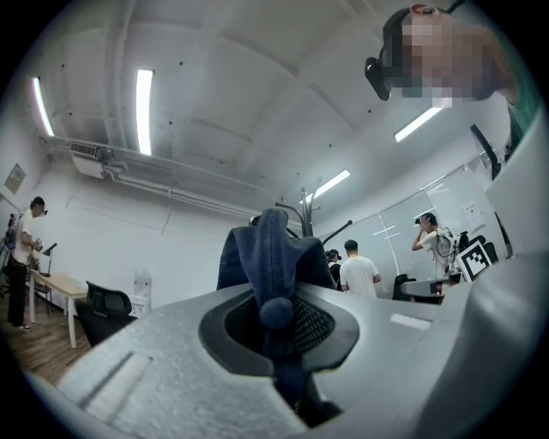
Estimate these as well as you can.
Given pixel (277,171) and pixel (382,263), return the one farther from the camera.
pixel (277,171)
Please tell me the depth of pixel (301,143) as seen from the camera. Measure in cm. Number only.
260
Less than 200cm between the lens and pixel (295,143)?
No
Quick one: depth of pixel (353,153)? Measure in cm. Number only.
273
I'd like to know which is nearer the camera: pixel (337,240) or pixel (356,153).
pixel (356,153)
